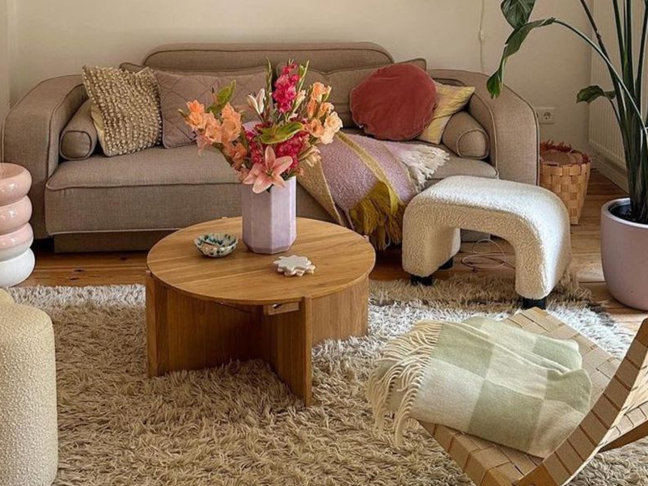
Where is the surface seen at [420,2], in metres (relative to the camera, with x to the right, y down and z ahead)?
(0.47, -1.18, 5.64)

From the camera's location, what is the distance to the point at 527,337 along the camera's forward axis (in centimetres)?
290

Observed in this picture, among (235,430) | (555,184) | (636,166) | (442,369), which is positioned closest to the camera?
(442,369)

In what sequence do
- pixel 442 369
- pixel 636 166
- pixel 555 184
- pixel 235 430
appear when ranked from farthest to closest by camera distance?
pixel 555 184
pixel 636 166
pixel 235 430
pixel 442 369

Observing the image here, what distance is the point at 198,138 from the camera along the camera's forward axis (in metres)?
3.42

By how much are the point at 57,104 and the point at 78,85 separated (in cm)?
39

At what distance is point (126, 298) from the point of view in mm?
4161

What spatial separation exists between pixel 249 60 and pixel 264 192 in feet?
6.29

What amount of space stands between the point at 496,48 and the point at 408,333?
124 inches

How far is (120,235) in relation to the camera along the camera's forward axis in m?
4.64

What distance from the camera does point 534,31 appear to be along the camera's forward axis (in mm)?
5714

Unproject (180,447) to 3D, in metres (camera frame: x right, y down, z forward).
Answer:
(-0.39, 0.55, 3.11)

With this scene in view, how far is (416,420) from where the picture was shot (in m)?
2.61

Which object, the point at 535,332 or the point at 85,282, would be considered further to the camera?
the point at 85,282

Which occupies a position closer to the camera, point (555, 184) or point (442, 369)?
point (442, 369)

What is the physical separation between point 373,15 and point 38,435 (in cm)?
336

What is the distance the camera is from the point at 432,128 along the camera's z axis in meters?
4.89

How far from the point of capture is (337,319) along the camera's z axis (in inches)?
147

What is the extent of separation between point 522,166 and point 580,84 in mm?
1426

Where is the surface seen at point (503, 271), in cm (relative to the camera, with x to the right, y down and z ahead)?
(70, 11, 452)

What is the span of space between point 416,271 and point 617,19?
1.14 metres

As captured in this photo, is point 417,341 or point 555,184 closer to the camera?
point 417,341

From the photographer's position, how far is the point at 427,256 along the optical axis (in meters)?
4.24
